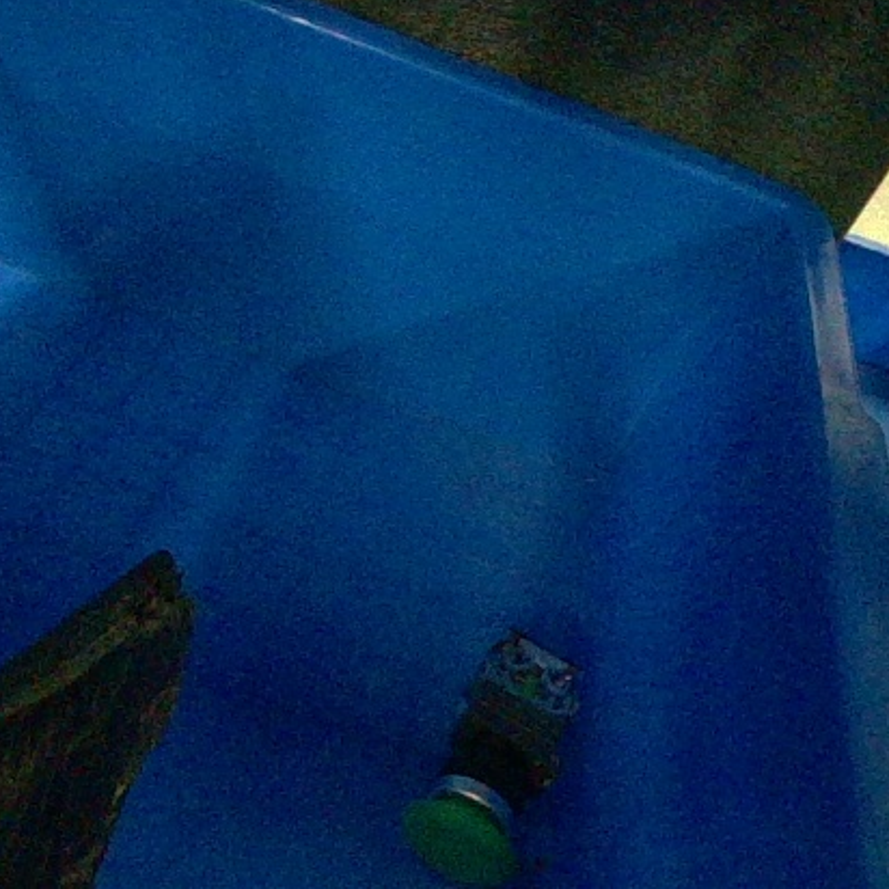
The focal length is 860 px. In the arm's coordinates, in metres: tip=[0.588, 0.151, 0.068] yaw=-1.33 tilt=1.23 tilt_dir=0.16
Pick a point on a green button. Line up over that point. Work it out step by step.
Green button: at (495, 771)
Where the gripper would land: below the picture
Offset right in the picture ~ 0.040 m
Offset up in the picture ~ 0.032 m
Picture right, in the arm's axes = (cos(yaw), sin(yaw)) = (cos(-1.33), sin(-1.33)) = (0.238, -0.971)
Picture up, in the arm's axes = (-sin(yaw), cos(yaw)) = (0.971, 0.238)
Move = offset right * picture right + offset up * picture up = 0.040 * (0.238, -0.971) + 0.032 * (0.971, 0.238) = (0.041, -0.031) m
Target = tip + move = (0.588, 0.151) + (0.041, -0.031) = (0.629, 0.120) m
Distance to move = sqrt(0.041**2 + (-0.031)**2) = 0.051 m
Lined up before the move (within 0.02 m)? 0.051 >= 0.02, so no
